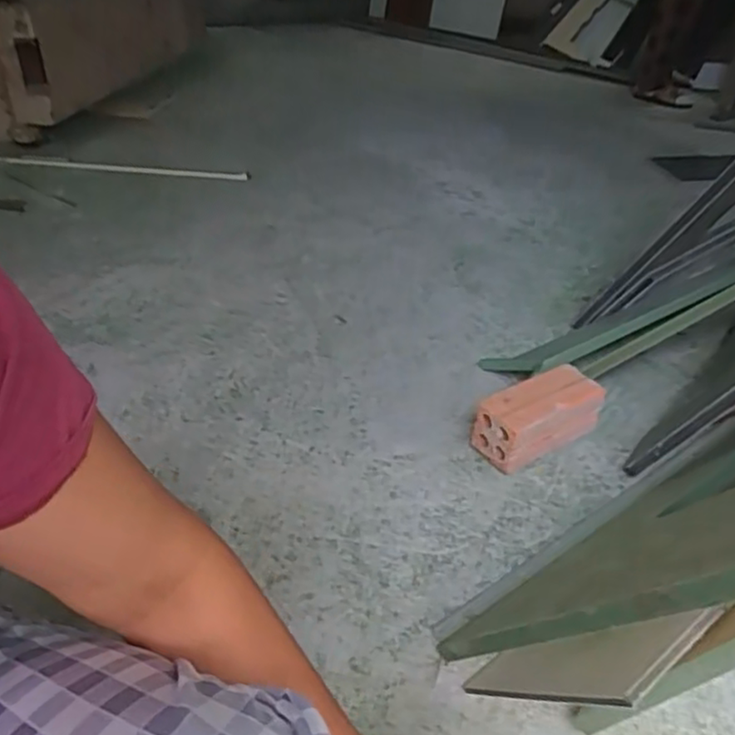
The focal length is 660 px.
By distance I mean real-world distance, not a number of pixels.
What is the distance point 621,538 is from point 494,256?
826mm

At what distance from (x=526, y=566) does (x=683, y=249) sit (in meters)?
0.733

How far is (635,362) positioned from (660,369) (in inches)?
1.59

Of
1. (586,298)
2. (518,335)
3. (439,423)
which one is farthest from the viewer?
(586,298)

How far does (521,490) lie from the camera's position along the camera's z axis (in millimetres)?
862

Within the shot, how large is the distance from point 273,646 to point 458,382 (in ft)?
2.440

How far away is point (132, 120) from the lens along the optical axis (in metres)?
2.346

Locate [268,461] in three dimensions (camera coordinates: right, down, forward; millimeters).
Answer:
(-135, 129, 901)

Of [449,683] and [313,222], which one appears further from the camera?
[313,222]

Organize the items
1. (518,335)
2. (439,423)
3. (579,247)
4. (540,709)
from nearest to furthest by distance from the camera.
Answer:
(540,709), (439,423), (518,335), (579,247)

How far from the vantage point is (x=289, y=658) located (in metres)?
0.362

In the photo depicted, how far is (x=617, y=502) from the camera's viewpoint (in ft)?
2.771

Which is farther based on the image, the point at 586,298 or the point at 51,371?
the point at 586,298

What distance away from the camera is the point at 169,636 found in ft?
1.111

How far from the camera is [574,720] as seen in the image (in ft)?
1.952

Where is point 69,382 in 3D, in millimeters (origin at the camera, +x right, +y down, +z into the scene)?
(-121, 6, 266)

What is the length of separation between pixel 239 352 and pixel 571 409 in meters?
0.550

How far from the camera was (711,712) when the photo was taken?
623 millimetres

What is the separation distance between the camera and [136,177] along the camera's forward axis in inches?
75.42

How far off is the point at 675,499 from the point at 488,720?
0.375 metres

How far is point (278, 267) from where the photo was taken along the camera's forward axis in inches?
53.76

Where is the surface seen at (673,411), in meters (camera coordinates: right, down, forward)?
(0.457, 0.067, 0.986)

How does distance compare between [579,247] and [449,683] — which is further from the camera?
[579,247]
